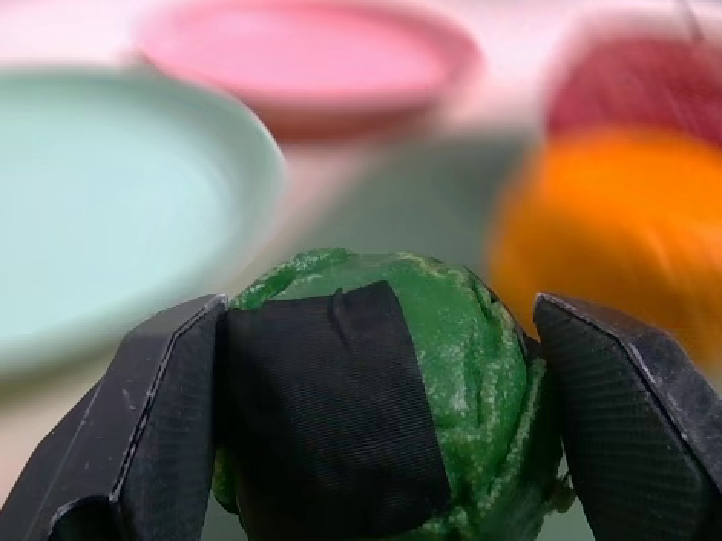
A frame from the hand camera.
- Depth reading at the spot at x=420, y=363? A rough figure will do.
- It's about 8 cm away.
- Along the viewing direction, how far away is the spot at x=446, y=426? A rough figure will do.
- I'd estimate 8 cm.
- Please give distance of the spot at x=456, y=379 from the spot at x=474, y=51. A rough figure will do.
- Best guess: 30 cm.
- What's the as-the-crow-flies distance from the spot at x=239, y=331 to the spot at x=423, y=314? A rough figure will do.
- Straight line: 3 cm.
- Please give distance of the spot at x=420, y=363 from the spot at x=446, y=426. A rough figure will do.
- Around 1 cm, point to point.
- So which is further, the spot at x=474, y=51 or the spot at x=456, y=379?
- Probably the spot at x=474, y=51.
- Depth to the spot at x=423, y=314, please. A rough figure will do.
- Roughly 9 cm.
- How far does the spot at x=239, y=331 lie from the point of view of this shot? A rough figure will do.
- Roughly 9 cm.
